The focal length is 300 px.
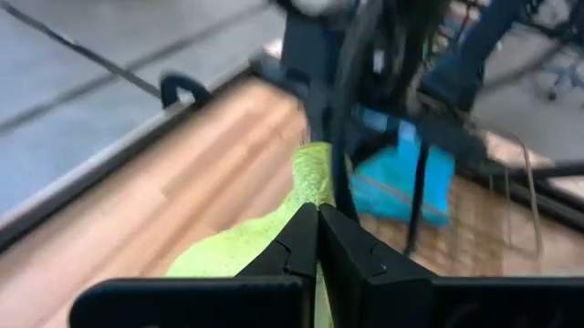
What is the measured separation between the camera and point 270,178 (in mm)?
435

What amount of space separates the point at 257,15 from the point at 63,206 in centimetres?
254.9

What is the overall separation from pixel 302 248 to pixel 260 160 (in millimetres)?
387

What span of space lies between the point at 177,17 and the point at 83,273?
95.93 inches

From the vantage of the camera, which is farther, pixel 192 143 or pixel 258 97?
pixel 258 97

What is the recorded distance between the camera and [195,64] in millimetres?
1923

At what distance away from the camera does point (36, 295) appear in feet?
0.950

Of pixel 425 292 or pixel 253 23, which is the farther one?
pixel 253 23

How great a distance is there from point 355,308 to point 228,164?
39.0 cm

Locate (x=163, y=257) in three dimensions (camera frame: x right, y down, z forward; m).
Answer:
(-0.148, 0.103, 0.335)

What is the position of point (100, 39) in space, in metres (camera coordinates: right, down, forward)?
(-1.273, -0.838, 1.928)

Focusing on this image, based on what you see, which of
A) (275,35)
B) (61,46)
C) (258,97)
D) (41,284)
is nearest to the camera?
(41,284)

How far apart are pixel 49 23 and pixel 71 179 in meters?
2.278

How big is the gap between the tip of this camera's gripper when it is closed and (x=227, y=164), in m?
0.346

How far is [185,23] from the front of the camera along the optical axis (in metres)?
2.246

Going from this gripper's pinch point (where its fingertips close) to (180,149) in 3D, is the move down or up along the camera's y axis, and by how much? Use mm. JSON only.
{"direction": "up", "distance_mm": 44}

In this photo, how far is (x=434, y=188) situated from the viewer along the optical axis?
1.396 feet

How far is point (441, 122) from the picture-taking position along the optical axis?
0.199 metres

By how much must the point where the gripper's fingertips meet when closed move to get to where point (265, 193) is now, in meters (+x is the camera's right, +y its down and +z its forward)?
(-0.051, 0.019, 0.306)

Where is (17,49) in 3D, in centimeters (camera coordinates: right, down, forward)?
(-162.0, -68.7, 172.0)

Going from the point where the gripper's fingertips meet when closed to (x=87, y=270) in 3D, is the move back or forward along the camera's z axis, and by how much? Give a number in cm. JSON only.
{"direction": "forward", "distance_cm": 20.3}

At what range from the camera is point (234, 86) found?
1.838 feet

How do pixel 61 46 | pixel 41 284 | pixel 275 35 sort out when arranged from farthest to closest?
pixel 275 35
pixel 61 46
pixel 41 284

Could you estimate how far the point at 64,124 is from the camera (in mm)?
1429

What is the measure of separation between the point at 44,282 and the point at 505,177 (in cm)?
64.1

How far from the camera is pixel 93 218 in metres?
0.349

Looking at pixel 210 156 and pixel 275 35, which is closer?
pixel 210 156
